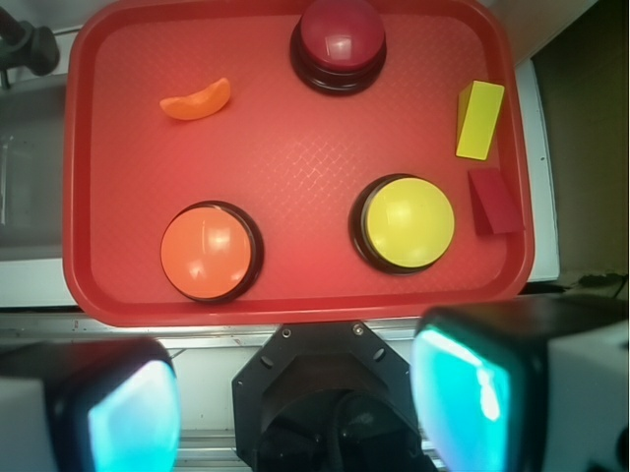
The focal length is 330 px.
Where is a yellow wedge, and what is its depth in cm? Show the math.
Location: (479, 120)
Edge pixels: (469, 157), (483, 83)
Size in pixels = sqrt((483 - 469)**2 + (157 - 83)**2) = 75 px
Actual size ~ 6.6 cm
Distance = focal length * actual size / size in pixels = 330 * 6.6 / 75 = 29.0 cm
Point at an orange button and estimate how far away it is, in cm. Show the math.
Location: (207, 252)
Edge pixels: (173, 220), (237, 284)
Size in pixels = sqrt((237 - 173)**2 + (284 - 220)**2) = 91 px
Actual size ~ 7.0 cm
Distance = focal length * actual size / size in pixels = 330 * 7.0 / 91 = 25.4 cm
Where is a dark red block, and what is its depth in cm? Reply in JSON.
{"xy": [494, 203], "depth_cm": 28.2}
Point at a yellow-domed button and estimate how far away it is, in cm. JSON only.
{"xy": [406, 223], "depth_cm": 25.0}
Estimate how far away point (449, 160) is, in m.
0.29
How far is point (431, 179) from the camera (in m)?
0.29
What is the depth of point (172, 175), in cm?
28.5
